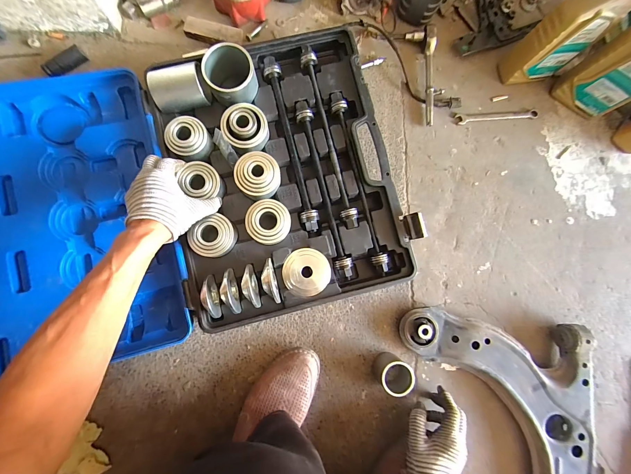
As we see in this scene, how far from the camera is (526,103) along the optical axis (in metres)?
0.606

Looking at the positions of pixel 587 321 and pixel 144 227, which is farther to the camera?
pixel 587 321

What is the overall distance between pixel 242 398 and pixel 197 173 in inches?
15.96

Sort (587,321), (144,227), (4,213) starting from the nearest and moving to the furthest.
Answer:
(144,227), (4,213), (587,321)

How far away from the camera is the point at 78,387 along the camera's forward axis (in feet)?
0.939

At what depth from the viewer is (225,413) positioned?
493mm

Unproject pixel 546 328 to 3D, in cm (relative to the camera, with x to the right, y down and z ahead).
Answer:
(46.7, 18.5, 55.5)

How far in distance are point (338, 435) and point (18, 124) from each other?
80.6 cm

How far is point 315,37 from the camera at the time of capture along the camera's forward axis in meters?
0.517

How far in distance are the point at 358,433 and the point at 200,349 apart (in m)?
0.330

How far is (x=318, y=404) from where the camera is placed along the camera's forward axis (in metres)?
0.505

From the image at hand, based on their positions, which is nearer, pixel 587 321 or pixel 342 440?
pixel 342 440

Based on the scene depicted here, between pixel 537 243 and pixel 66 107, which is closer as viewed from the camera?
pixel 66 107

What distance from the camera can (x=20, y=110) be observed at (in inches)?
19.32

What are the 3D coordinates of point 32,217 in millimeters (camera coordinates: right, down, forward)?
(-492, -34, 476)

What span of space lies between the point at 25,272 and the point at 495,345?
84.0cm

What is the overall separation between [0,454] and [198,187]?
1.179 feet

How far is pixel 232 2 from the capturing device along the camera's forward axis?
52.5cm

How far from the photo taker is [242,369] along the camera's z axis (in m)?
0.504

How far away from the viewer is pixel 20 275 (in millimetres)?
464

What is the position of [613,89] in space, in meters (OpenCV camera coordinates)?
(0.580, -0.287, 0.535)

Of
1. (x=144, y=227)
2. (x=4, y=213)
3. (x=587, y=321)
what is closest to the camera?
(x=144, y=227)

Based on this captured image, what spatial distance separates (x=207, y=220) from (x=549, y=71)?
29.42 inches
